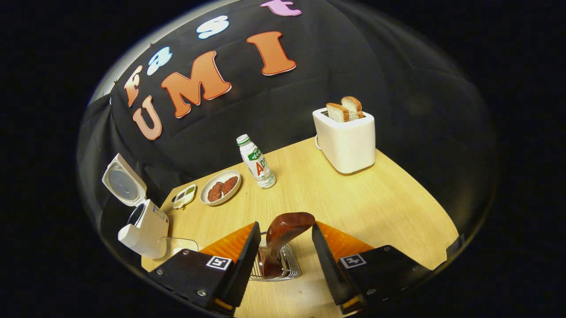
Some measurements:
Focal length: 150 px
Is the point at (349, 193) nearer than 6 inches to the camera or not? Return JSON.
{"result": false}
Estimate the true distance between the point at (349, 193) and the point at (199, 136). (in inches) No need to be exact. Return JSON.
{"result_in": 29}
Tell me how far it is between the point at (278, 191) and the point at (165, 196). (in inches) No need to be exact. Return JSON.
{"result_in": 48}
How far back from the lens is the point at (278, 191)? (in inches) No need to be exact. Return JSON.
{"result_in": 16}
